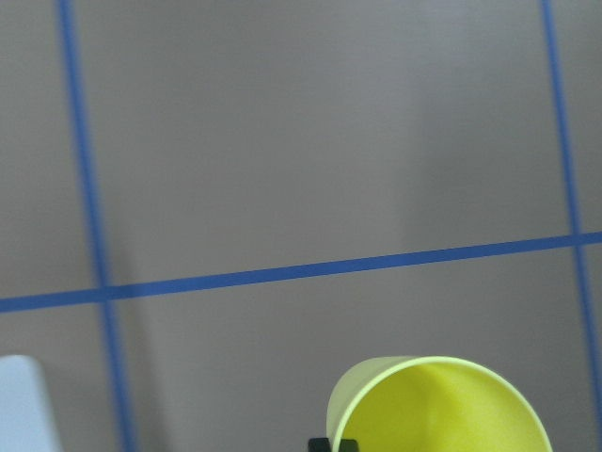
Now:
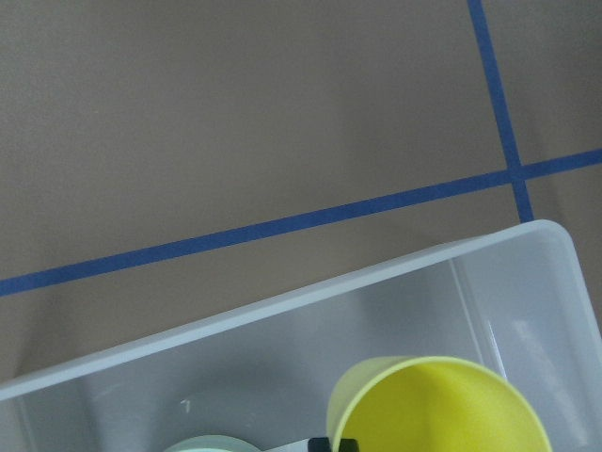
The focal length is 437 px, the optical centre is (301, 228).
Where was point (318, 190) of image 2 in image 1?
out of view
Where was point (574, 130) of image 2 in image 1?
[188, 253]
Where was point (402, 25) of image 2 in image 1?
[29, 141]
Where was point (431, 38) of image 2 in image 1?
[57, 155]
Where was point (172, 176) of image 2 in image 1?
out of view
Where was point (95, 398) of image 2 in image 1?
out of view
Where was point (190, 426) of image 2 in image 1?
out of view
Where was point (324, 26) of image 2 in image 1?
out of view
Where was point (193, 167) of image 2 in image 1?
out of view
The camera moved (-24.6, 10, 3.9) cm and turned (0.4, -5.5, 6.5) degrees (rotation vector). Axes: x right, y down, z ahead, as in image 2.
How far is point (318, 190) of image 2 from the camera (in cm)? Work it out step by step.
Match in image 1: out of view, so can't triangulate
Depth ≈ 29.3 cm
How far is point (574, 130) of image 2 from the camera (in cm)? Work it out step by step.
Match in image 1: (188, 253)
Lens distortion: small
With the camera's turn undone = (188, 253) rotated by (-0.4, 5.5, -6.5) degrees = (235, 266)
Parallax in x = 235 − 574 = -339 px
Pixels from centre = 235 − 301 = -66 px
Depth = (focal length × move right − pixels from centre × move ahead) / parallax = (437 × (-24.6) − (-66) × 3.9) / (-339) = (-10750.2 − (-257.4)) / (-339) = -10492.8 / (-339) = 31.0 cm
